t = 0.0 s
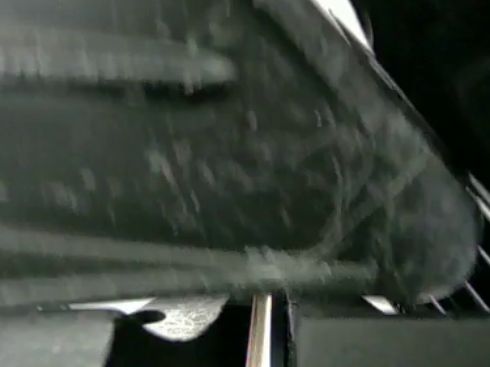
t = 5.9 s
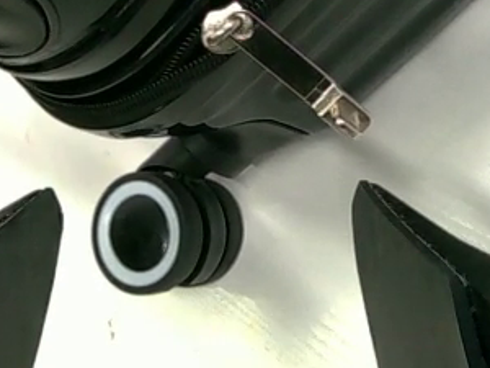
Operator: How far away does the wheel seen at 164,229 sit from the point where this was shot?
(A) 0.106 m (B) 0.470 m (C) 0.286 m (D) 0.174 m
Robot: (C) 0.286 m
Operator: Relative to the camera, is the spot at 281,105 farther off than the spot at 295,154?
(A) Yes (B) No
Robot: (B) No
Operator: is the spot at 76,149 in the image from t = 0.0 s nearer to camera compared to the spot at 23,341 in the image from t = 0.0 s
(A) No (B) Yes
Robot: (A) No
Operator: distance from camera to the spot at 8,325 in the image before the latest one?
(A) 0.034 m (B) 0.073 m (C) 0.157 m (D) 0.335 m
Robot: (A) 0.034 m
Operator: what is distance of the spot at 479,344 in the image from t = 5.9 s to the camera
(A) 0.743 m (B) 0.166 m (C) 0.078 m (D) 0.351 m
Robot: (C) 0.078 m
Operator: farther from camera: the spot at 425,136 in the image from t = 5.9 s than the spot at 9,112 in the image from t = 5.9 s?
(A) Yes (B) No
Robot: (B) No
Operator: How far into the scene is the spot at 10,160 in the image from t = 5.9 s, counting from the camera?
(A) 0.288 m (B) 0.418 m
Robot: (B) 0.418 m
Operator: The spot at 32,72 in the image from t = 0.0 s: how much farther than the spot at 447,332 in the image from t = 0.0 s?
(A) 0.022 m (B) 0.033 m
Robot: (A) 0.022 m
